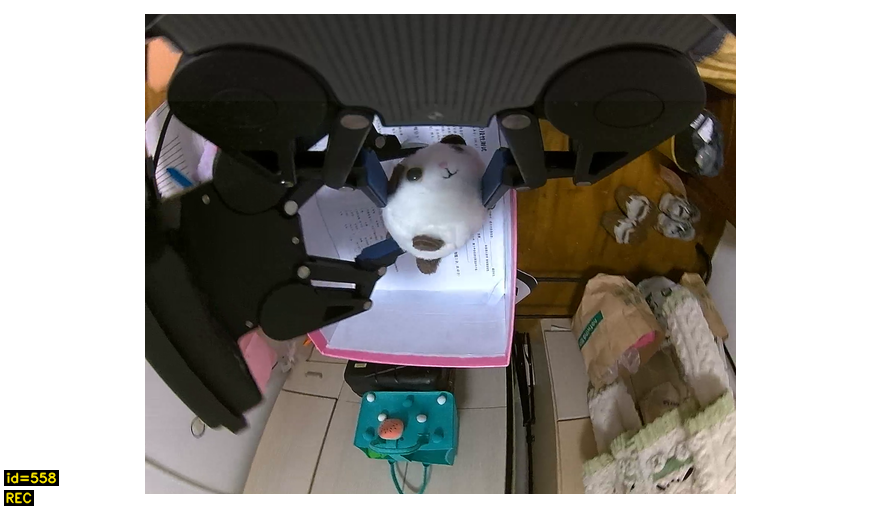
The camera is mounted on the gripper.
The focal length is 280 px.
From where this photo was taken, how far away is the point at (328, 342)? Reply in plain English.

The camera is 285 mm from the point at (328, 342).

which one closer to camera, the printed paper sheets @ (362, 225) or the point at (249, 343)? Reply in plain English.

The closer one is the printed paper sheets @ (362, 225).

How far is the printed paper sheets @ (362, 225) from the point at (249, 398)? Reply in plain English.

Around 231 mm, point to point.

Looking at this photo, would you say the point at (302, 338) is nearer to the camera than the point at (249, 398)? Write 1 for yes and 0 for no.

0

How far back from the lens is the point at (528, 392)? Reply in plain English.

Somewhere near 1076 mm.

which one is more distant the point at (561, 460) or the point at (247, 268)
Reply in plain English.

The point at (561, 460) is further away.

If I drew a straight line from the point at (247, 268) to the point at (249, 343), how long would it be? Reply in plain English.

1023 mm or so.

